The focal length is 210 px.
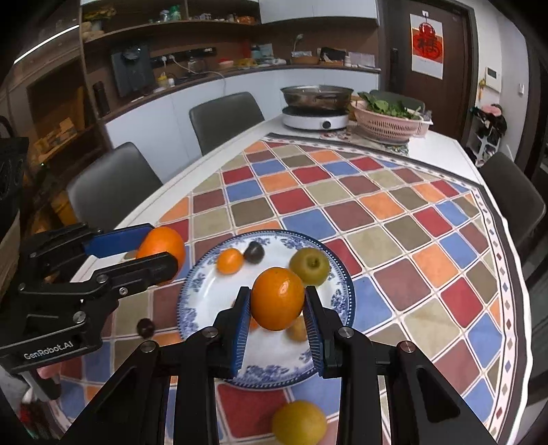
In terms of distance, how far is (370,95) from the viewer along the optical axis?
1.941 feet

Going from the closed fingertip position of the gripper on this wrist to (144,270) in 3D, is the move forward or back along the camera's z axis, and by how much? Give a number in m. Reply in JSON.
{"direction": "back", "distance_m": 0.030}

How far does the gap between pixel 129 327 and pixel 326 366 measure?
0.966 ft

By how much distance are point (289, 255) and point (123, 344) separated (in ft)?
0.91

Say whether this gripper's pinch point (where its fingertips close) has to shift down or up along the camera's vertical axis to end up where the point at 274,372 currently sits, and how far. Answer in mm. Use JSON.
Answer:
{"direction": "down", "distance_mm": 100}

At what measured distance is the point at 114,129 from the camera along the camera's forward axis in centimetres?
62.8

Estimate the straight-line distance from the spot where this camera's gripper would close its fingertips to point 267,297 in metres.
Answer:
0.03

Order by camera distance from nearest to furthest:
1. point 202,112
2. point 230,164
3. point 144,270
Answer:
1. point 144,270
2. point 230,164
3. point 202,112

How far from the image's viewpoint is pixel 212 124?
0.75 meters

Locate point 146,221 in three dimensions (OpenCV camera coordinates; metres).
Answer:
(-0.283, -0.032, 0.394)

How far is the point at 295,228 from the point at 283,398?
9.54 inches

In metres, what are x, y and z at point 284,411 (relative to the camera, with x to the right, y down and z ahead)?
(0.006, 0.147, 0.131)

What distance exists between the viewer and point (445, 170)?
0.45 metres

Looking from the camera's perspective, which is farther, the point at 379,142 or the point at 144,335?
the point at 379,142

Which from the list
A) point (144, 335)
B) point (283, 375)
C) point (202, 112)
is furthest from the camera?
point (202, 112)

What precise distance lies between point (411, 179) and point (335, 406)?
48.1cm

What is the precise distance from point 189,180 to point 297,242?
350 mm

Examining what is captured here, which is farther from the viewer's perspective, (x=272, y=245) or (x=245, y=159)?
(x=245, y=159)

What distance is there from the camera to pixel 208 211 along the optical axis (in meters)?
0.39

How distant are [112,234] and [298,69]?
195.2cm

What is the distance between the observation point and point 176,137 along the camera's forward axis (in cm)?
94.9

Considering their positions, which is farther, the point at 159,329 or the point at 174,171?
the point at 174,171

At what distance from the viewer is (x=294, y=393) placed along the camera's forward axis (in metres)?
0.17

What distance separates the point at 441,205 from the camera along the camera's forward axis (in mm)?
344

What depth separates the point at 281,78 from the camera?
4.958 ft

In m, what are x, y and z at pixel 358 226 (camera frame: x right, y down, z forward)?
(0.132, -0.016, 0.324)

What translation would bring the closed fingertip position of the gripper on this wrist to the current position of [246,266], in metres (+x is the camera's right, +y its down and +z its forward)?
(-0.044, 0.006, 0.157)
